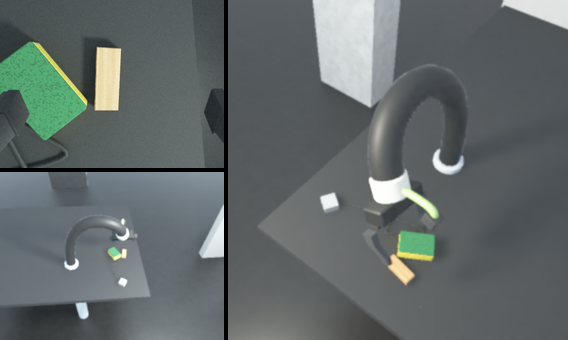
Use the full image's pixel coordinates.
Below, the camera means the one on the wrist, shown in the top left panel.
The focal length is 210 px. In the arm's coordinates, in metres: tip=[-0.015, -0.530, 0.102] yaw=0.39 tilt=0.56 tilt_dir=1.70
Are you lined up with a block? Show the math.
Block: pixel (107, 78)
Where the gripper would land: (105, 79)
Error right in the picture ~ 0.002 m
Error up in the picture ~ 0.000 m
Picture right, in the arm's axes = (cos(yaw), sin(yaw)) = (cos(0.39), sin(0.39)) = (0.925, 0.380)
Picture up, in the arm's axes = (-sin(yaw), cos(yaw)) = (-0.380, 0.925)
Move = error right * picture right + error up * picture up = 0.002 * (0.925, 0.380) + 0.000 * (-0.380, 0.925) = (0.002, 0.001) m
New position = tip + move = (-0.015, -0.530) + (0.002, 0.001) = (-0.013, -0.529) m
Distance to move = sqrt(0.002**2 + 0.001**2) = 0.002 m
Lined up (within 0.02 m)? 0.002 < 0.02, so yes
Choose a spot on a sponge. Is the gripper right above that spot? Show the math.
Sponge: pixel (39, 88)
Where the gripper would land: (105, 79)
Error right in the picture ~ -0.066 m
Error up in the picture ~ -0.005 m
Picture right, in the arm's axes = (cos(yaw), sin(yaw)) = (cos(0.39), sin(0.39)) = (0.925, 0.380)
Picture up, in the arm's axes = (-sin(yaw), cos(yaw)) = (-0.380, 0.925)
Move = error right * picture right + error up * picture up = -0.066 * (0.925, 0.380) + (-0.005) * (-0.380, 0.925) = (-0.059, -0.030) m
New position = tip + move = (-0.015, -0.530) + (-0.059, -0.030) = (-0.074, -0.560) m
Distance to move = sqrt((-0.059)**2 + (-0.030)**2) = 0.066 m
Lined up (within 0.02 m)? 0.066 >= 0.02, so no
